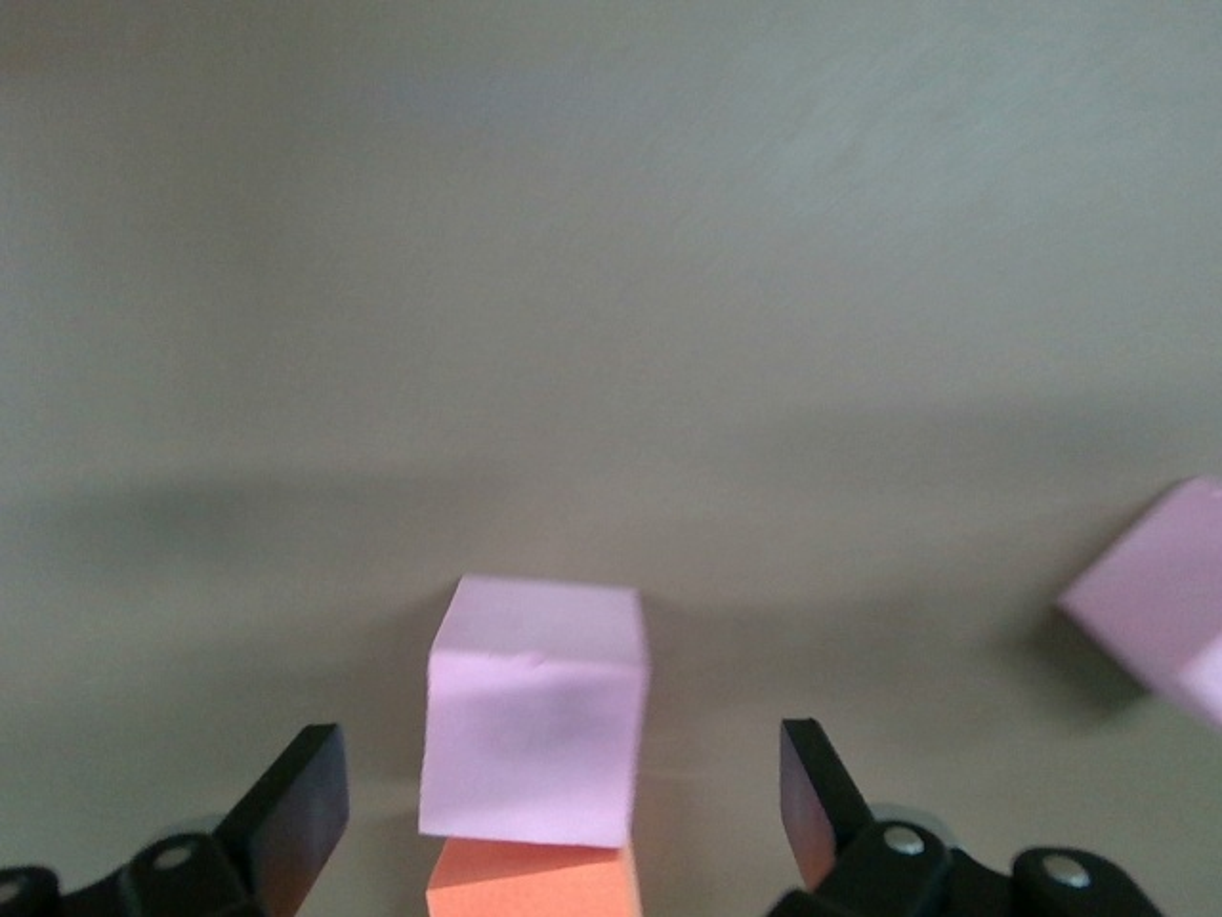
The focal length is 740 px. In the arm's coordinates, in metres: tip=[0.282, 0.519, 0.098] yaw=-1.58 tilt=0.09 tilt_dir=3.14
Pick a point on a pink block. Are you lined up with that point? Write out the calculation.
Pink block: at (537, 711)
Where the gripper would land: (574, 649)
Gap right in the image ≈ -0.011 m
Gap up in the image ≈ -0.014 m
Image right, in the arm's axes = (cos(yaw), sin(yaw)) = (cos(-1.58), sin(-1.58)) = (-0.009, -1.000)
Image up, in the arm's axes = (-sin(yaw), cos(yaw)) = (1.000, -0.009)
Move = gap right * image right + gap up * image up = -0.011 * (-0.009, -1.000) + (-0.014) * (1.000, -0.009) = (-0.014, 0.011) m
Target = tip + move = (0.282, 0.519) + (-0.014, 0.011) = (0.268, 0.530) m
Length of the move = sqrt((-0.014)^2 + 0.011^2) = 0.018 m
Lined up (within 0.02 m)? 0.018 < 0.02, so yes
